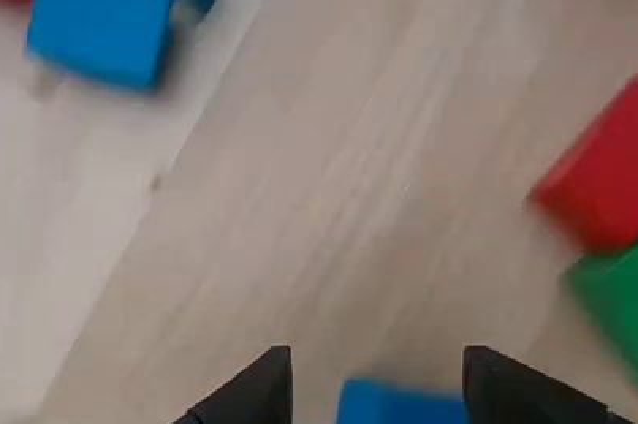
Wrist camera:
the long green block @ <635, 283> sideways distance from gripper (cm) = right by 8.8
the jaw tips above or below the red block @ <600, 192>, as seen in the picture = below
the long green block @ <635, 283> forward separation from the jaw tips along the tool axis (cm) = 5.5
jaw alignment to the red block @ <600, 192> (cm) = right by 7.4, up by 2.9
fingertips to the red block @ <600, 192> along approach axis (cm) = 6.1
